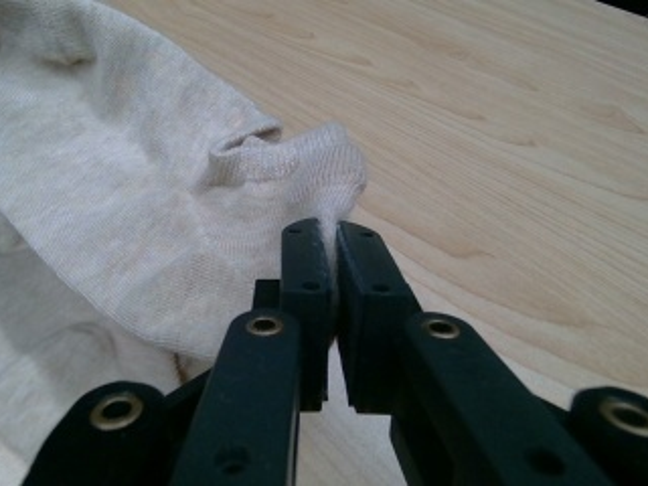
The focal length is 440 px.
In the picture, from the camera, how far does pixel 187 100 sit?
137mm

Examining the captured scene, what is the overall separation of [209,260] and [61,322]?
9.5 centimetres

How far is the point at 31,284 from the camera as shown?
167mm

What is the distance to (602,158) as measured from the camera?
0.863 ft

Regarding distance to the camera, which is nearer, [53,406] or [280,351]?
[280,351]

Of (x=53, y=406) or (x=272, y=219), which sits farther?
(x=53, y=406)

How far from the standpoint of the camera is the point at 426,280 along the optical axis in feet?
0.640

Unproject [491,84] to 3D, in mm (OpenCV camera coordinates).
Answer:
(111, -106, 301)

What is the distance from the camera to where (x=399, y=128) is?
0.260 meters

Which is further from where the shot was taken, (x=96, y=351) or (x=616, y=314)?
(x=616, y=314)

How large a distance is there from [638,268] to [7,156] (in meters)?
0.260

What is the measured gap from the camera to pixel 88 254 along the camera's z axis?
101mm

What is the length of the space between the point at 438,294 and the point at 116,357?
13.0cm

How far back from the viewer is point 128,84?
144mm

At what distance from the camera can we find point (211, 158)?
0.382 ft

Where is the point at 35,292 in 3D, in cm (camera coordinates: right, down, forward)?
(-11.4, 2.0, 16.5)

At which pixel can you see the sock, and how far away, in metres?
(114, 183), 0.119 metres

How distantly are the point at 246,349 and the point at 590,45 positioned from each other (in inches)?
15.54
